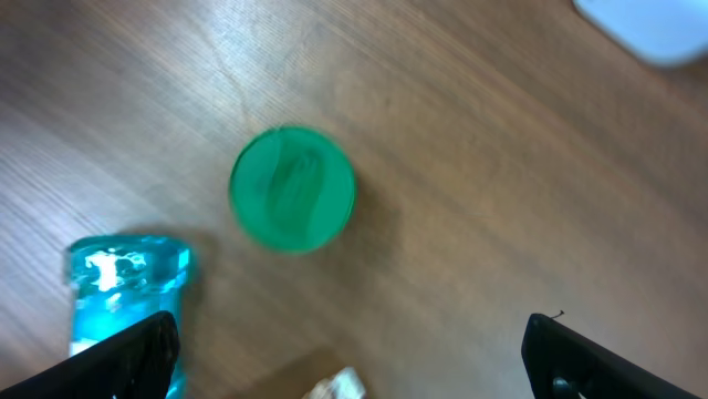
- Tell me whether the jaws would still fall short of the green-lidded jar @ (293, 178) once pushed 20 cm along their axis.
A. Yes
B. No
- B
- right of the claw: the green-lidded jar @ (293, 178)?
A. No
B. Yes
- A
